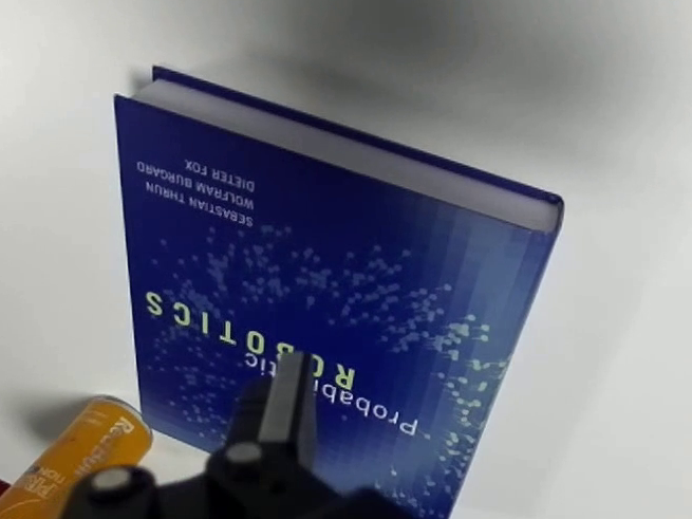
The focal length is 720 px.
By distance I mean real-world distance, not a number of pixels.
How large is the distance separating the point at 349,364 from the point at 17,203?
24.0 centimetres

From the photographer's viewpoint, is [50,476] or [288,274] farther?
[50,476]

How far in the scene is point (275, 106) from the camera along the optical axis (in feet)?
1.125

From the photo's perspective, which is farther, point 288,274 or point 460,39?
point 288,274

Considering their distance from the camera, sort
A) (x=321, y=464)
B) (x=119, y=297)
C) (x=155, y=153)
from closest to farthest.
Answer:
(x=155, y=153)
(x=321, y=464)
(x=119, y=297)

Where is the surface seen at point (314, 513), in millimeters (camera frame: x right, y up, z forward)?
(-4, -34, 94)

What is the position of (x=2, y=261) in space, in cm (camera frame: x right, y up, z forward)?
(-23.0, -0.2, 49.3)

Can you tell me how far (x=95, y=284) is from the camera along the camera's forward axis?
46.8 cm

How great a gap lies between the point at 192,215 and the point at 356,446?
0.507ft

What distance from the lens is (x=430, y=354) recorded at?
34.0 centimetres

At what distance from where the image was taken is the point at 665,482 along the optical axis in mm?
370

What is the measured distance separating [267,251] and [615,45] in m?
0.174

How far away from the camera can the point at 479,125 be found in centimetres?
30.8

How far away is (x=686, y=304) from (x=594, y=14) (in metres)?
0.132

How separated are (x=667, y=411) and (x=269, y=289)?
0.204m

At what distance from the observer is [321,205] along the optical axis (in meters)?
0.320

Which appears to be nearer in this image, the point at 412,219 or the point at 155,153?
the point at 412,219

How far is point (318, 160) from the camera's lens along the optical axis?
309 mm

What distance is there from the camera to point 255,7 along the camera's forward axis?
1.058 ft

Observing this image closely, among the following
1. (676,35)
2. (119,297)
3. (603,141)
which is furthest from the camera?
(119,297)

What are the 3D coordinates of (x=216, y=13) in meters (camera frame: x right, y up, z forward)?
(-0.058, 0.110, 0.331)

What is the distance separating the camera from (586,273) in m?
0.324

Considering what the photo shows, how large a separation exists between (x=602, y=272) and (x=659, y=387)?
2.72 inches
